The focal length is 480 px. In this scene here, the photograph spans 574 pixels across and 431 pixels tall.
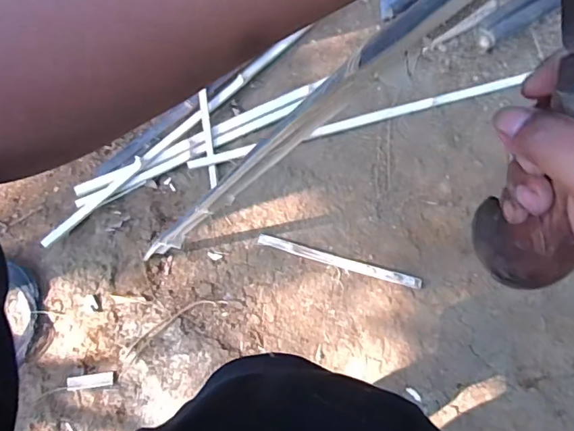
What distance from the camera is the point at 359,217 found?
1.465 metres

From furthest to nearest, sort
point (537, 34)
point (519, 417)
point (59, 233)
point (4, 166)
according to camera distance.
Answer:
point (537, 34), point (59, 233), point (519, 417), point (4, 166)

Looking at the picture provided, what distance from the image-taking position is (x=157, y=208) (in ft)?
4.991

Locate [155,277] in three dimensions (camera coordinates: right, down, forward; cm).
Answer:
(-39.6, 18.6, 145.1)

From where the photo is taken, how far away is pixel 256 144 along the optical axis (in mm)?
1583

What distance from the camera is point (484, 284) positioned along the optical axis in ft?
4.622

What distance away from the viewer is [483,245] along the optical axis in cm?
28.8

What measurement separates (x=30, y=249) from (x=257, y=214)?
0.712m

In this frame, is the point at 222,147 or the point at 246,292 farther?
the point at 222,147

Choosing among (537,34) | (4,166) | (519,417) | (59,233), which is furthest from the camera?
(537,34)

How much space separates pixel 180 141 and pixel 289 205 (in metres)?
0.409

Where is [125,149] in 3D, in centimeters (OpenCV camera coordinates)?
(-52.3, -21.3, 155.5)

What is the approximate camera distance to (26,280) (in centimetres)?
144.4

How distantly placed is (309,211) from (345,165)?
0.200 meters

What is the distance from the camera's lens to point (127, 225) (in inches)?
58.95

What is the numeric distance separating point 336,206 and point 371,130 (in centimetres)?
29.2

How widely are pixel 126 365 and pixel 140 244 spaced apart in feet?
1.165

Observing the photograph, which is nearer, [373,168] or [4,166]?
[4,166]

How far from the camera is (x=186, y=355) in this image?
4.487ft

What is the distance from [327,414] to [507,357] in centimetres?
122.6

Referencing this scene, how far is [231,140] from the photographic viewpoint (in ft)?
5.195

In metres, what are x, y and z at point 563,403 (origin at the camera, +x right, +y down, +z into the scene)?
(0.759, 0.516, 1.320)

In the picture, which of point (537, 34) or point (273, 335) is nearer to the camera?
point (273, 335)
